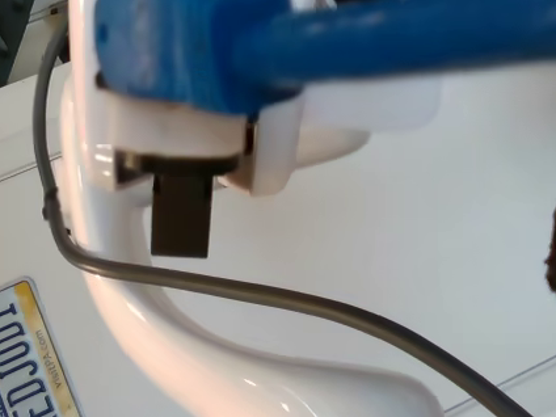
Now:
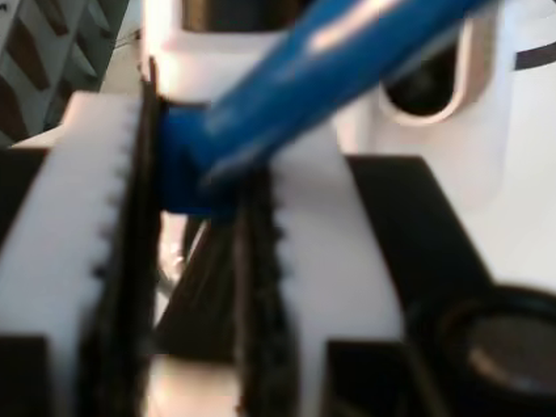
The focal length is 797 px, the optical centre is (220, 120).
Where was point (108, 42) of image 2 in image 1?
[20, 16]
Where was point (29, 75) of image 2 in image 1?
out of view
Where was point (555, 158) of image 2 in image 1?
[460, 132]
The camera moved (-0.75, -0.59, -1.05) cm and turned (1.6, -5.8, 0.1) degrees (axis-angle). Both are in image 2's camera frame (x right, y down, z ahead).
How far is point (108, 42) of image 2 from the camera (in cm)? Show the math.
In image 1: (20, 16)
Lens distortion: small
With the camera's turn undone = (20, 16) rotated by (-1.6, 5.8, -0.1) degrees = (104, 41)
Disparity in x = 104 − 108 = -4 px, too small to triangulate
Depth by eye ≈ 406.6 cm
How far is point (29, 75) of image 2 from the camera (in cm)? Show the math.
In image 1: out of view, so can't triangulate
Depth by eye ≈ 305.7 cm
